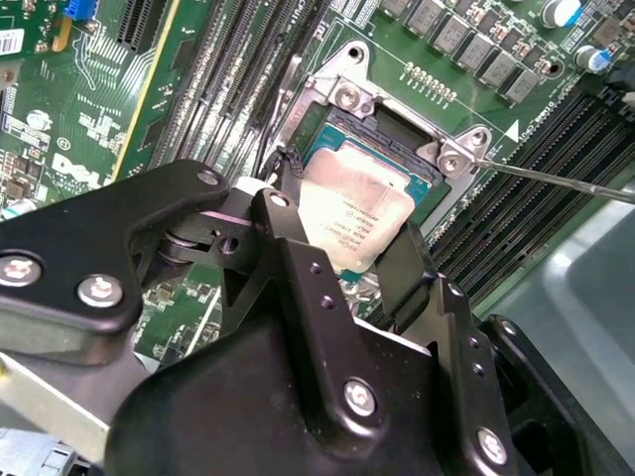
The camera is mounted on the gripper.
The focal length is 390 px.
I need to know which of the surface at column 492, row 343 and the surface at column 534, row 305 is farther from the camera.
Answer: The surface at column 534, row 305
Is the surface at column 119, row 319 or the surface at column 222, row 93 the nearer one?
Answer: The surface at column 119, row 319
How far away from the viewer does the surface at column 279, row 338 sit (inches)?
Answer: ~3.0 in
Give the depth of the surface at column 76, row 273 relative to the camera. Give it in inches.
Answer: ~2.5 in
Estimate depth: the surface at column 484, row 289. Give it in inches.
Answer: ~7.2 in
